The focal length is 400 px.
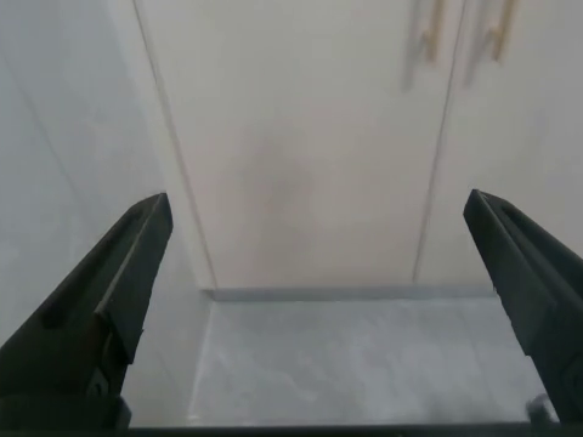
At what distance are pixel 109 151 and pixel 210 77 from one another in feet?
0.527

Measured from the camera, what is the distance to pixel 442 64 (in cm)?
50.7

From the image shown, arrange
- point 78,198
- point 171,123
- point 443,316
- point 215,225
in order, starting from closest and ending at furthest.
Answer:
point 78,198
point 171,123
point 215,225
point 443,316

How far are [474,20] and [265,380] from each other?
2.278 feet

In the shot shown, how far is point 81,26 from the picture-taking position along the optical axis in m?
0.416

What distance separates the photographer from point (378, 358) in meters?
0.799

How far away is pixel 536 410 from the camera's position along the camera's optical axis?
28.31 inches

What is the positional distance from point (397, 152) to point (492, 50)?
0.175m

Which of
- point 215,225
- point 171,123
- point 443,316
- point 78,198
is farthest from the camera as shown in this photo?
point 443,316

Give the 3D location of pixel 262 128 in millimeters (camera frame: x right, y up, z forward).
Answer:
(-41, 129, 568)

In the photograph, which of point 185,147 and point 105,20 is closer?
point 105,20

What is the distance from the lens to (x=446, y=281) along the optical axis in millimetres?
783

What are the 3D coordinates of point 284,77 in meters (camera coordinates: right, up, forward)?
(-0.009, 0.184, 0.520)

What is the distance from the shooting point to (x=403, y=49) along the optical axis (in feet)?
1.626

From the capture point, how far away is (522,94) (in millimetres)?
533

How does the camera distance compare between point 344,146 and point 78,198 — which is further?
point 344,146

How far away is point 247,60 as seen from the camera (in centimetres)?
50.8

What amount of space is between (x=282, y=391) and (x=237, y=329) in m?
0.166

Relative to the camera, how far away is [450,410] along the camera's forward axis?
0.716 m

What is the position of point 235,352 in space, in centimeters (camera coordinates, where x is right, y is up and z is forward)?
(-11.9, -28.2, 82.7)

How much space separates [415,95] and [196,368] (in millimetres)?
632

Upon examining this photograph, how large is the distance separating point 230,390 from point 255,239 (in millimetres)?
312

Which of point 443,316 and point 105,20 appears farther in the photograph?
point 443,316
